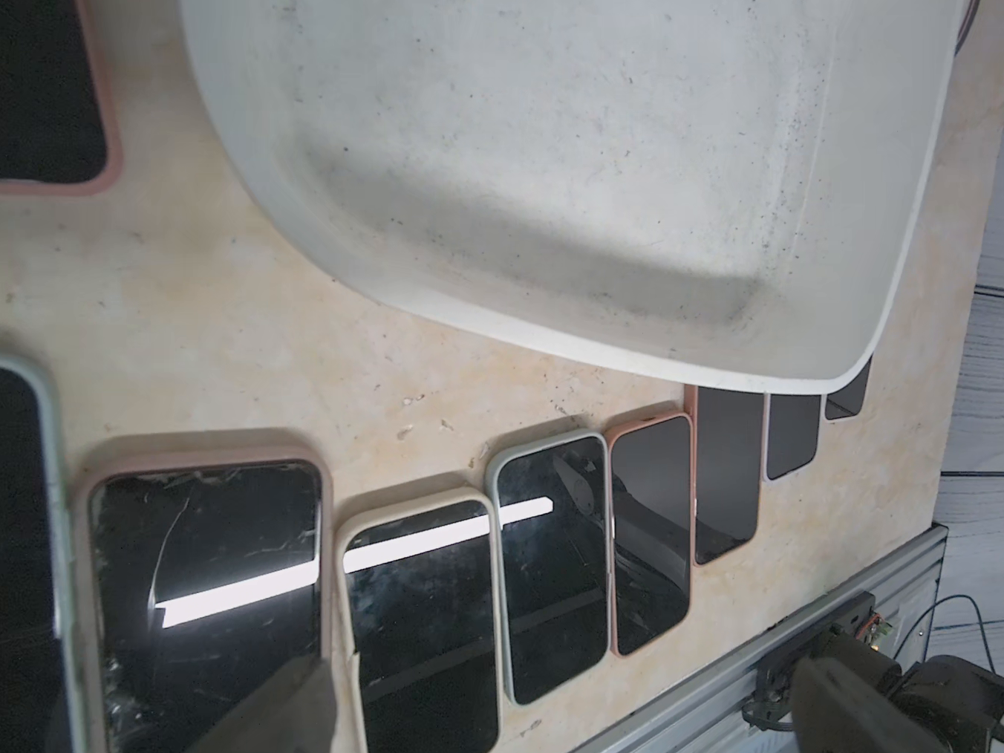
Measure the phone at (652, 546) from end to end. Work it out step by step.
Physical size ~ 14.8 cm
Endpoints: (650, 418), (655, 638)
Size in the image = sqrt((655 - 650)**2 + (638 - 418)**2) = 220 px
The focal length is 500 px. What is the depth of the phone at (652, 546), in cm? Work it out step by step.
Distance from the camera = focal length * physical size / size in the image = 500 * 14.8 / 220 = 33.6 cm
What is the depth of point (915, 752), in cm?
6.4
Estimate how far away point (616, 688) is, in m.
0.346
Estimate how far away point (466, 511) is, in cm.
24.7
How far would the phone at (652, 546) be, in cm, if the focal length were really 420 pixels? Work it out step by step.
Distance from the camera = focal length * physical size / size in the image = 420 * 14.8 / 220 = 28.3 cm
